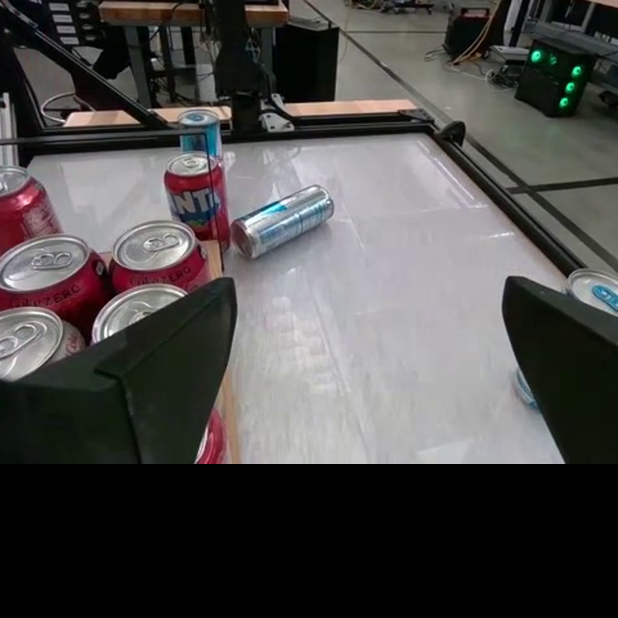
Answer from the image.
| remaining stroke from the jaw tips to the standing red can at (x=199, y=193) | 34.4 centimeters |
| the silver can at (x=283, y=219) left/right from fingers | Left 6.8 centimeters |
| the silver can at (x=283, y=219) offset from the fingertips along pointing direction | 39.3 centimeters |
